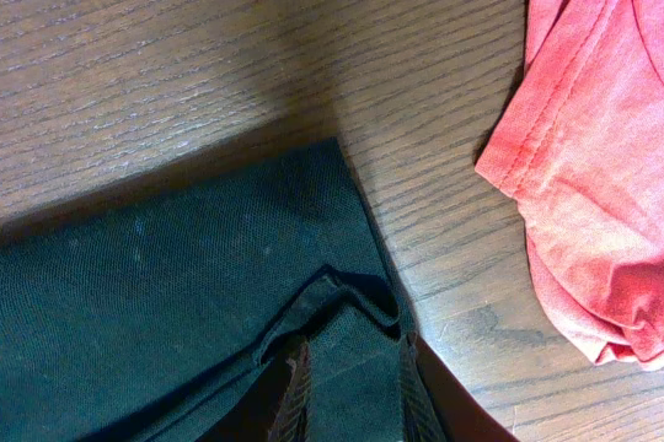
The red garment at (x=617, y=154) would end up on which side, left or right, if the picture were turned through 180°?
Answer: left
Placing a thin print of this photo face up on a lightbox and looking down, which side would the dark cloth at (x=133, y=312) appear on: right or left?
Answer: left
